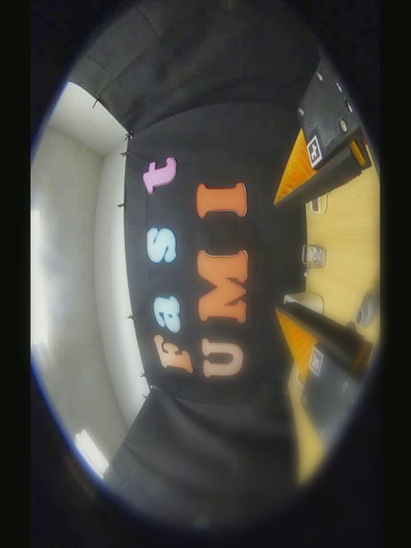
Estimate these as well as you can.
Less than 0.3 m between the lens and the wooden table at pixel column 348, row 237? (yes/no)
no
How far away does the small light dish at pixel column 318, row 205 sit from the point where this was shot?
0.622 m
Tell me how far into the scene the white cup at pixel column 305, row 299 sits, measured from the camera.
0.675 m
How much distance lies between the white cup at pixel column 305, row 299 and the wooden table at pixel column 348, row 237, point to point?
0.347 m
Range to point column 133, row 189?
1.024 m
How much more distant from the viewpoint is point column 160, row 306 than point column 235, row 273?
0.162 m
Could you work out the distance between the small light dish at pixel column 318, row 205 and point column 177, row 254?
0.845 m
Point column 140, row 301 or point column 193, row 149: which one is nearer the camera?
point column 193, row 149
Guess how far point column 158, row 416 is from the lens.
1.016 m
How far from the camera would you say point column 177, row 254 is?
1.007 m
